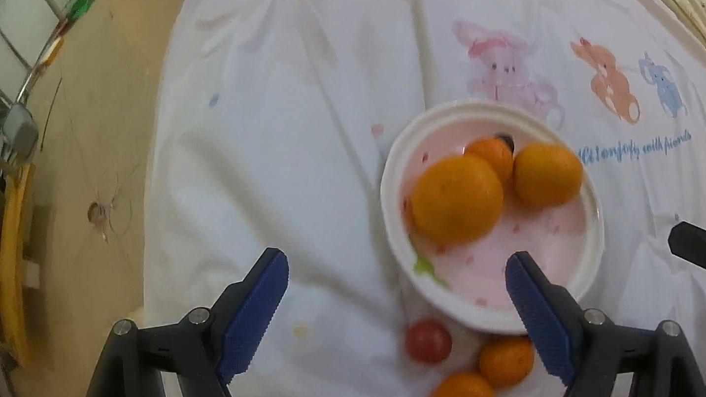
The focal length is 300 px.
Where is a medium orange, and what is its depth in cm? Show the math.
Location: (458, 196)
Endpoints: (410, 208), (502, 189)
Size in the image = sqrt((502 - 410)**2 + (208 - 189)**2) = 94 px
Physical size ~ 6.4 cm
Depth = focal length * physical size / size in the image = 300 * 6.4 / 94 = 20.4 cm
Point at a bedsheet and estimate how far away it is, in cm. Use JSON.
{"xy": [340, 10], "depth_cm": 29.1}
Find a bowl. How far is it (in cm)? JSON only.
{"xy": [461, 279], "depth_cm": 21.2}
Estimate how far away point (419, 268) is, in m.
0.193
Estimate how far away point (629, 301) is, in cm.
21.1
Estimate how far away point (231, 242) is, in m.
0.182
